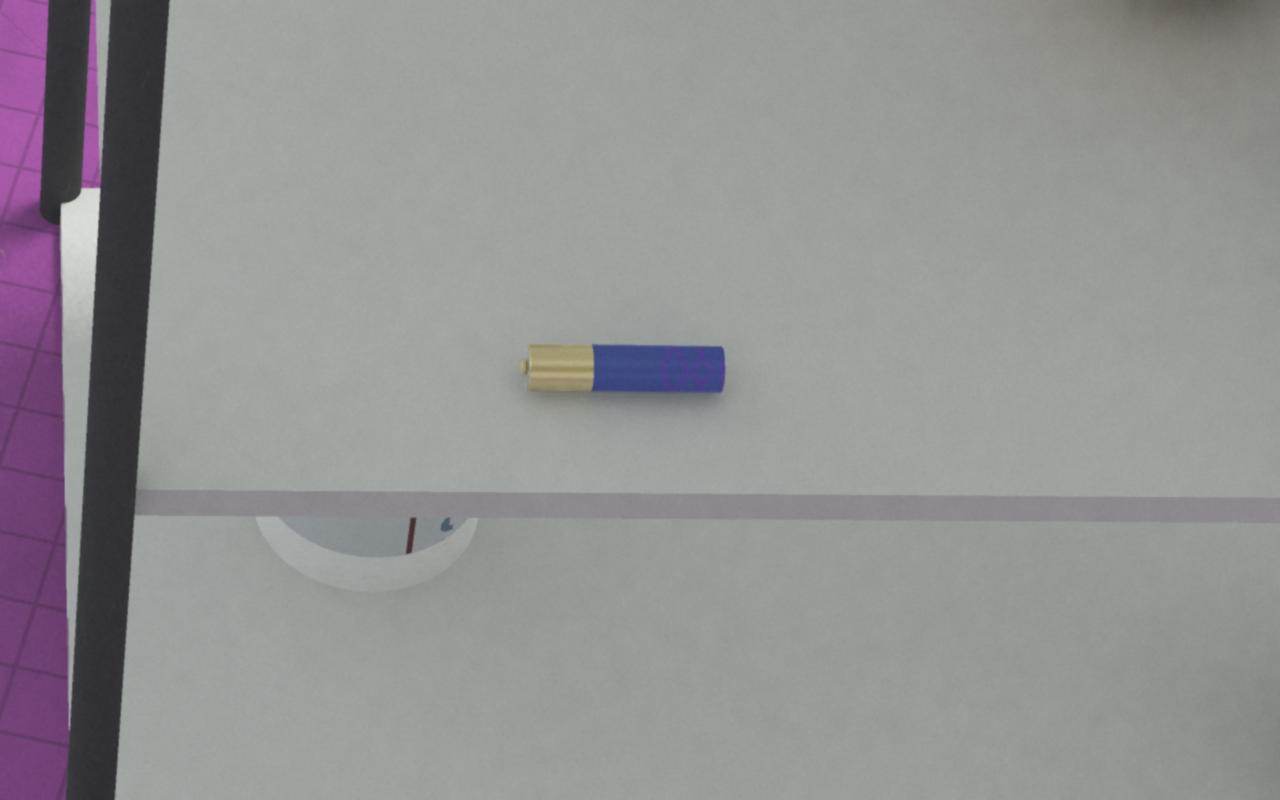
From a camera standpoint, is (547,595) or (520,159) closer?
(520,159)

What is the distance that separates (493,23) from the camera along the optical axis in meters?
1.268

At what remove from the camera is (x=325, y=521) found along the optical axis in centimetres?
140.8

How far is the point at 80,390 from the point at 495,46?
0.796 feet

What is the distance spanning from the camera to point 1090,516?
120.3 cm

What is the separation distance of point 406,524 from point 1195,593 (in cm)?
21.8

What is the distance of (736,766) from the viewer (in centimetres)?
140.5

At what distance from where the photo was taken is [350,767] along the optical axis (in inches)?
54.76

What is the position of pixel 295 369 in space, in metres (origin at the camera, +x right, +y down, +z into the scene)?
(-0.076, -0.007, 1.194)

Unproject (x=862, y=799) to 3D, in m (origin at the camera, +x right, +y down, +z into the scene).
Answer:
(0.058, 0.104, 1.403)

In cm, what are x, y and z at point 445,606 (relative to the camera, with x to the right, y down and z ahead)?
(-5.1, 5.5, 142.7)

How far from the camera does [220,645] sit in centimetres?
141.1

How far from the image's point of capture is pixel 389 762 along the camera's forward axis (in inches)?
54.86

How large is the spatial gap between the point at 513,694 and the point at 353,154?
0.222 m

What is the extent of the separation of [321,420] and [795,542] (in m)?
0.293

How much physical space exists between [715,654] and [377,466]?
0.265 meters

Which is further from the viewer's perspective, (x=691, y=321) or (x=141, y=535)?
(x=141, y=535)

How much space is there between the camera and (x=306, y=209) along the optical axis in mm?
1224

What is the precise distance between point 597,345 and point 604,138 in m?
0.072

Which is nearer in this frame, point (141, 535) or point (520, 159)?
point (520, 159)

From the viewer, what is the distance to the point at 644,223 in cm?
123.3
